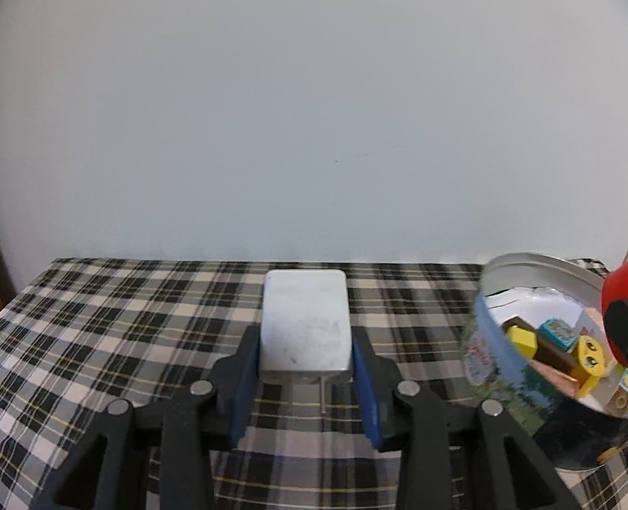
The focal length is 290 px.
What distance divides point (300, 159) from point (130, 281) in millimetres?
279

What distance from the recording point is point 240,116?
31.4 cm

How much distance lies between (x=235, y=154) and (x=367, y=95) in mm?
177

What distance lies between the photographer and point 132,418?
0.06 meters

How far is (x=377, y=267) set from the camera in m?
0.39

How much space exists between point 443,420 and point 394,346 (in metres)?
0.20

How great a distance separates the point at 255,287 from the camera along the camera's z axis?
33.4cm

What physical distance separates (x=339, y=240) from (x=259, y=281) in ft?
0.39

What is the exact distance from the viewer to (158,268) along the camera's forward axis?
0.37 metres

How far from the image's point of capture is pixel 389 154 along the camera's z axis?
33.6cm

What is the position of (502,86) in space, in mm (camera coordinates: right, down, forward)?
(259, -233, 280)

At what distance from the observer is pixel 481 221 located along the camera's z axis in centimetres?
37.4

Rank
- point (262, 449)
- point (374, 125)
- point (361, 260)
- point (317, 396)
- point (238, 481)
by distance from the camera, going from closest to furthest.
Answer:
point (238, 481) → point (262, 449) → point (317, 396) → point (374, 125) → point (361, 260)

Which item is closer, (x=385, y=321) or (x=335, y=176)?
(x=385, y=321)

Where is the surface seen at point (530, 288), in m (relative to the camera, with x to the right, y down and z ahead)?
(0.285, 0.041, 0.298)

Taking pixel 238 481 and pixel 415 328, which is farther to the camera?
pixel 415 328

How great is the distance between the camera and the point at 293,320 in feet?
0.36

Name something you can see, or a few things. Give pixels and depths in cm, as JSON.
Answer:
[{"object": "pale wall", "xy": [314, 131], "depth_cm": 32.4}]
